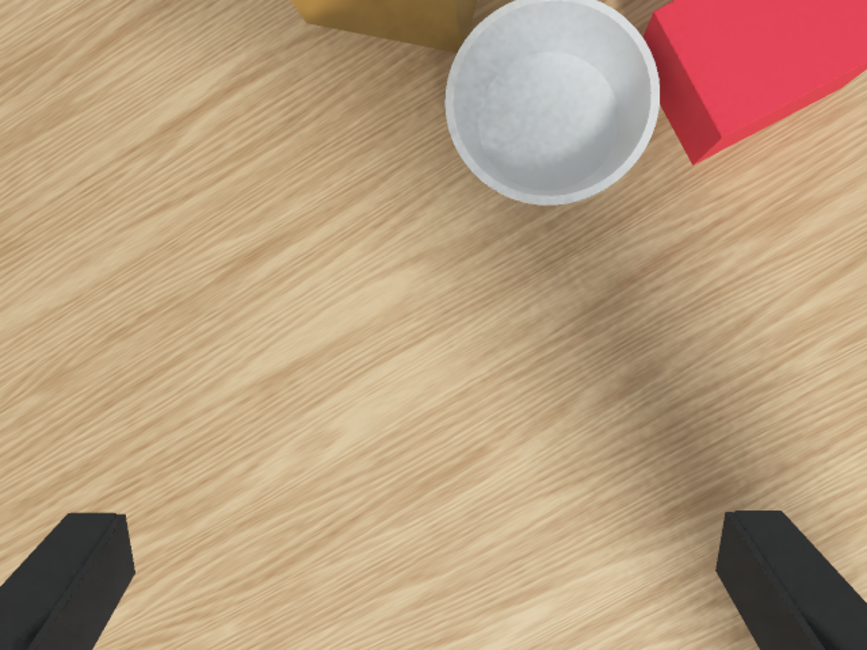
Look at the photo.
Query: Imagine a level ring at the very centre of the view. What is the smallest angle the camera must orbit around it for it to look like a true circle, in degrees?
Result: Approx. 7 degrees
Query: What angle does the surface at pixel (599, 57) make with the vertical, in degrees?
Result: Approx. 20 degrees
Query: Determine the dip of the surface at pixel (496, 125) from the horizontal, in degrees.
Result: Approx. 0 degrees
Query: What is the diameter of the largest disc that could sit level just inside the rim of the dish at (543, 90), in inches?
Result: Approx. 4 inches
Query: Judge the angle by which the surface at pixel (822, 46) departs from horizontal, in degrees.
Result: Approx. 0 degrees
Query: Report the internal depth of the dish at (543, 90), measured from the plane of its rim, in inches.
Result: Approx. 2 inches
